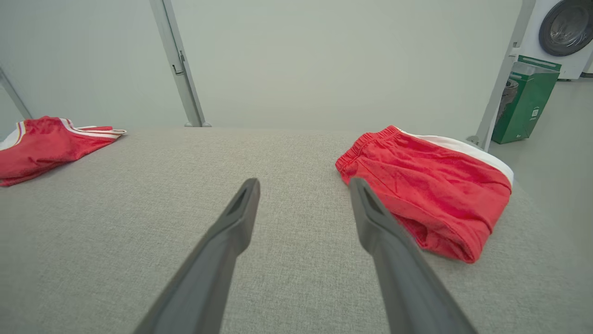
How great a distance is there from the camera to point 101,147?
1.438 feet

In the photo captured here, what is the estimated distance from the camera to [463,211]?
0.674ft

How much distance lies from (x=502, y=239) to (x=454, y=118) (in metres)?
0.54

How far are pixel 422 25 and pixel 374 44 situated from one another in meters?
0.12

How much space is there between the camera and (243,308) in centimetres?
18.8

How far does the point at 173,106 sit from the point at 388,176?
0.85 metres

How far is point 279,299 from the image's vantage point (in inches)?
7.53

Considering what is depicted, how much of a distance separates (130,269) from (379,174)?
0.899ft

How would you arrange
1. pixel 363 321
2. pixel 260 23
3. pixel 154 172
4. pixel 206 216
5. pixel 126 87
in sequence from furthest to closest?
pixel 126 87 → pixel 260 23 → pixel 154 172 → pixel 206 216 → pixel 363 321

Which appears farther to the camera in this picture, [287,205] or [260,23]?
[260,23]

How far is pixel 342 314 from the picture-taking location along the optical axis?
0.589ft

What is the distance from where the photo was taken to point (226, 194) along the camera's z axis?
0.29m

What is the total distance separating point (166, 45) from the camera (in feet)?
2.40

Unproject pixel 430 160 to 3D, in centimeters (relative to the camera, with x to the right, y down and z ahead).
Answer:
(17.4, -0.7, 29.7)

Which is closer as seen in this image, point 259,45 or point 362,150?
point 362,150

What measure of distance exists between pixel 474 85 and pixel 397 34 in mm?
248

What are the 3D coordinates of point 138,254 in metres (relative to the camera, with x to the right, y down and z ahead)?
(-0.163, 0.091, 0.230)

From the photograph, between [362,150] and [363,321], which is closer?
[363,321]

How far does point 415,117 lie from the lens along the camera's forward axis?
68.0 cm

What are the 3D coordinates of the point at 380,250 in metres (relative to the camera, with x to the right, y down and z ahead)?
(0.027, 0.028, 0.075)

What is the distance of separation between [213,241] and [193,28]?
817 mm

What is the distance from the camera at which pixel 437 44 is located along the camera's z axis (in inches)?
22.46

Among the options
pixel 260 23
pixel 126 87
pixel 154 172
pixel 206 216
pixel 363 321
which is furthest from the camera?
pixel 126 87
